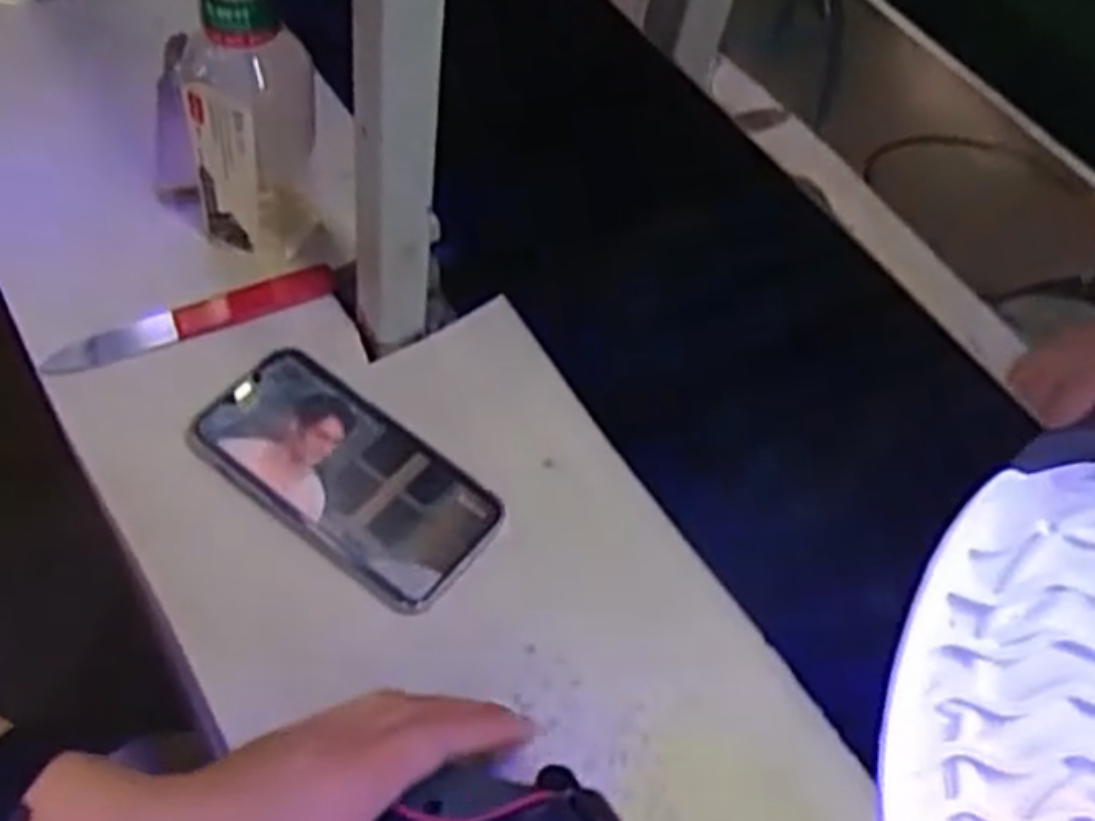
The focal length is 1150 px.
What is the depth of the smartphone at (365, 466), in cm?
60.9
